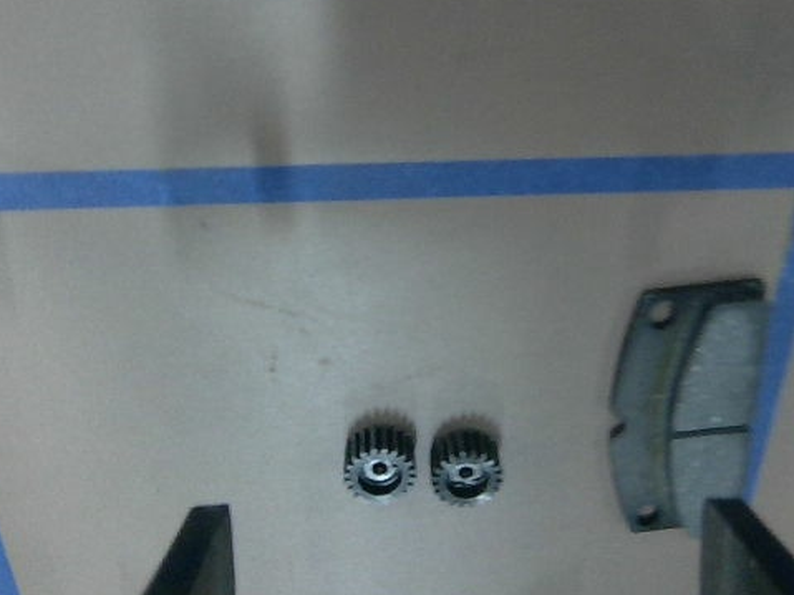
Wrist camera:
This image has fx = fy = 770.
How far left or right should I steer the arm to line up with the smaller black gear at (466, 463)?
right: 0.6 centimetres
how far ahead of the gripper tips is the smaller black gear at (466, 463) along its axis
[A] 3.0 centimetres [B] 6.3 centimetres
[B]
